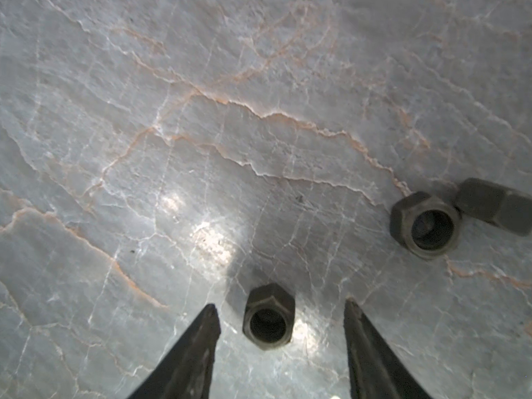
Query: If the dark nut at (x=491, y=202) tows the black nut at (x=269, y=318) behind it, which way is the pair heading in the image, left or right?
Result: right
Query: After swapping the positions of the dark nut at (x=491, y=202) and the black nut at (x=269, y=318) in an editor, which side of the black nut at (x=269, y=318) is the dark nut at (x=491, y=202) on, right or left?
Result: left
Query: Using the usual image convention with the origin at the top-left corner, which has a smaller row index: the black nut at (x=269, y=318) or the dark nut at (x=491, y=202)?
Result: the dark nut
